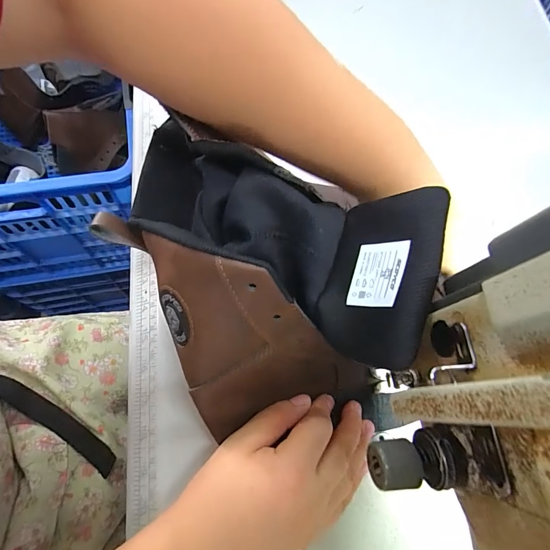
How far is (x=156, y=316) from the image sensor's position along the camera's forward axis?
11.33 inches

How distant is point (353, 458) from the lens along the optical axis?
0.239 m

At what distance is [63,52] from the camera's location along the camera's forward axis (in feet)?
0.596

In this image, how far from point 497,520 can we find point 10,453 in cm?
43.3

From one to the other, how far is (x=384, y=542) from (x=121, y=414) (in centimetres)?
32.9

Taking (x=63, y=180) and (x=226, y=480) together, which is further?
(x=63, y=180)

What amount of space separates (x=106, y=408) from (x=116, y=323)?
10.9 cm

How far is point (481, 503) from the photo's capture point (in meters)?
0.138

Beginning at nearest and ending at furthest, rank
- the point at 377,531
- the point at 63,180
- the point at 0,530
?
the point at 377,531, the point at 0,530, the point at 63,180

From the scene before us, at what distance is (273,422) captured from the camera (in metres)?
0.231

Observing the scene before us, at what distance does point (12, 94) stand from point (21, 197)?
36.6 cm

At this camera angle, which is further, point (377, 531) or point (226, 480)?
point (377, 531)

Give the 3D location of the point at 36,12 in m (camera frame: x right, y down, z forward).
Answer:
(-0.111, -0.122, 0.161)

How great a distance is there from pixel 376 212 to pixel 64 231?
567mm

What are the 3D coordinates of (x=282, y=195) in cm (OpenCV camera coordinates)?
(0.4, -4.5, 20.1)

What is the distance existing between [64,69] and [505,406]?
0.992 meters

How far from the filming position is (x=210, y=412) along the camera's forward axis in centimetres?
22.6

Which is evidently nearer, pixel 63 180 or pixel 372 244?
pixel 372 244

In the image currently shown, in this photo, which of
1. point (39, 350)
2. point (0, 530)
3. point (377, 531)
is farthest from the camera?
point (39, 350)

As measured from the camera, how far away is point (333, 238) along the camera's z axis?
20.1cm

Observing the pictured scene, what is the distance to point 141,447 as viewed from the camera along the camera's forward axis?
10.22 inches

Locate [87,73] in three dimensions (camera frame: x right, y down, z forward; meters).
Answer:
(-0.426, -0.454, 0.783)

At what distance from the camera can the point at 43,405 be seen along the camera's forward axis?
1.228 feet
